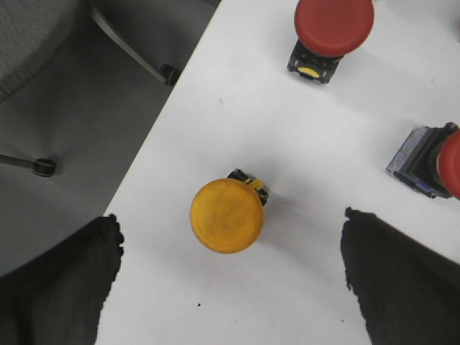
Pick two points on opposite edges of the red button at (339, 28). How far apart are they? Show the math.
Real size ~ 3.6 cm
Edges: (295, 28), (371, 28)
Size in pixels = 371 - 295 = 76 px
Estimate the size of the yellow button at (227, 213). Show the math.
Real size ~ 3.7 cm
Edges: (227, 178), (227, 252)
Size in pixels = 252 - 178 = 74 px
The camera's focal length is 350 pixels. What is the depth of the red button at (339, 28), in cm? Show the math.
Depth = focal length * real size / size in pixels = 350 * 3.6 / 76 = 16.6 cm
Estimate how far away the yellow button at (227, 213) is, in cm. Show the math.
Depth = focal length * real size / size in pixels = 350 * 3.7 / 74 = 17.5 cm
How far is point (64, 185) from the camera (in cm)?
105.6
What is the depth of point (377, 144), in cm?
24.3
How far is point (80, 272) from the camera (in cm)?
8.6
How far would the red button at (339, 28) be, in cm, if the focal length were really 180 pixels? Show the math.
Depth = focal length * real size / size in pixels = 180 * 3.6 / 76 = 8.5 cm
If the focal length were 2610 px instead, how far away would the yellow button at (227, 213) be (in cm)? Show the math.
Depth = focal length * real size / size in pixels = 2610 * 3.7 / 74 = 130.5 cm
